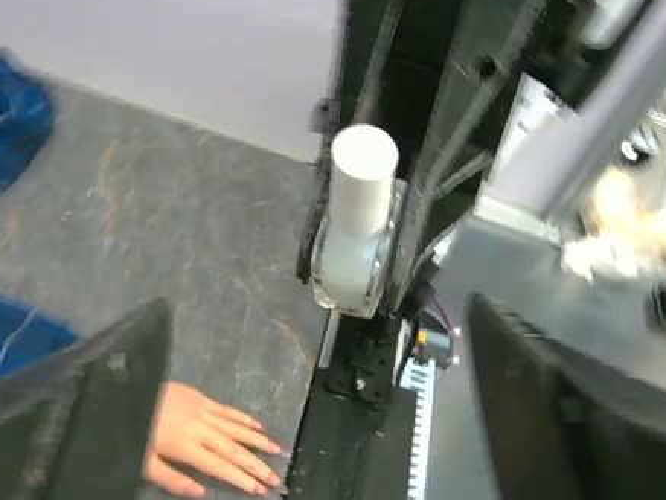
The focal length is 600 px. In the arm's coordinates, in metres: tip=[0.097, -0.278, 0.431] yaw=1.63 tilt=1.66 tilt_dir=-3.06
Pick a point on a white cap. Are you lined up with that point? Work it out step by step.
White cap: at (363, 148)
Where the gripper would land, going straight down: below the image
Gap right in the image ≈ 0.005 m
Gap up in the image ≈ 0.027 m
Image right, in the arm's axes = (cos(yaw), sin(yaw)) = (cos(1.63), sin(1.63)) = (-0.059, 0.998)
Image up, in the arm's axes = (-sin(yaw), cos(yaw)) = (-0.998, -0.059)
Move = gap right × image right + gap up × image up = 0.005 × (-0.059, 0.998) + 0.027 × (-0.998, -0.059) = (-0.027, 0.003) m
New position = tip + move = (0.097, -0.278) + (-0.027, 0.003) = (0.070, -0.275) m
Distance to move = √((-0.027)² + 0.003²) = 0.027 m
Lined up (within 0.02 m)? 0.027 ≥ 0.02, so no
